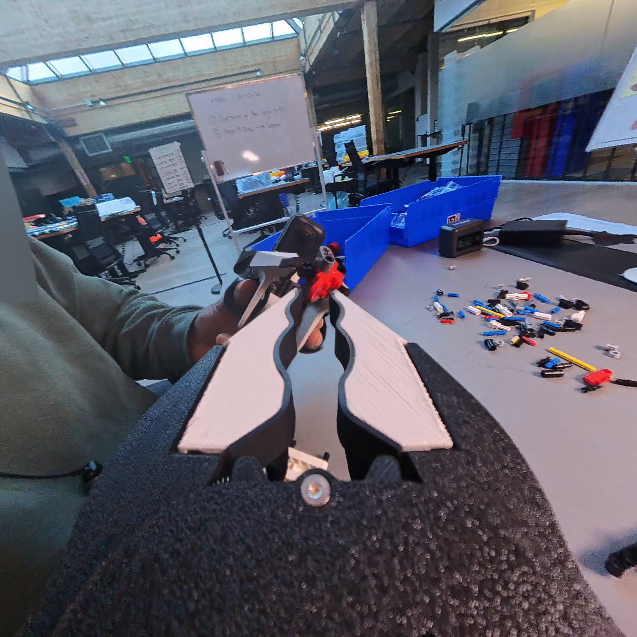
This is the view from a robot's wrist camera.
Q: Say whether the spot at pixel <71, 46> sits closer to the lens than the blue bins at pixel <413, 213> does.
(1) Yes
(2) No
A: (2) No
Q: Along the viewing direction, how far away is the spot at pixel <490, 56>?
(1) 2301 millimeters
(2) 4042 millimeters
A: (2) 4042 millimeters
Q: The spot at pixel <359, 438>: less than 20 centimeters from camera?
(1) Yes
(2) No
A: (1) Yes
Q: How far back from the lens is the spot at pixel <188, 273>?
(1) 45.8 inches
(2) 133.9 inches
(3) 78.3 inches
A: (2) 133.9 inches
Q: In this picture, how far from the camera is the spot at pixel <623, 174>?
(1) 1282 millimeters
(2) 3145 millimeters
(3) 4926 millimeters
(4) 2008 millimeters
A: (2) 3145 millimeters
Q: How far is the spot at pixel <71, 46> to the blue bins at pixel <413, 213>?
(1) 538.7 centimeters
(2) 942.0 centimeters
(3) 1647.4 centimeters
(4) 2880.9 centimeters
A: (1) 538.7 centimeters
